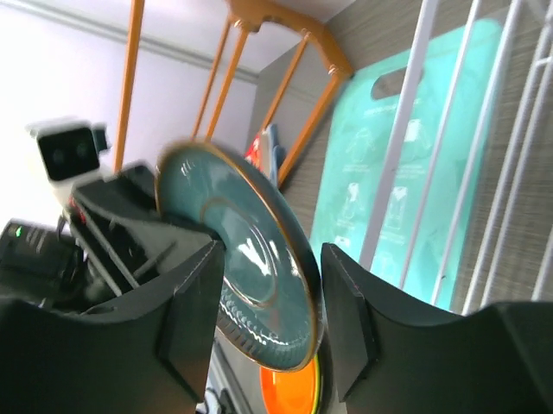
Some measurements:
is the plate @ (251, 259) closer than 3 in to the camera
Write 1 for yes and 0 for no. -> 0
Estimate depth: pixel (63, 128). Round it. -> Roughly 10 in from the viewpoint.
What's the straight distance from pixel (63, 128) over to the plate @ (251, 259)? Round it. -> Close to 7 in.
Where along the depth axis is pixel (153, 132), counting from the camera? Round it. -> About 32 in from the camera.
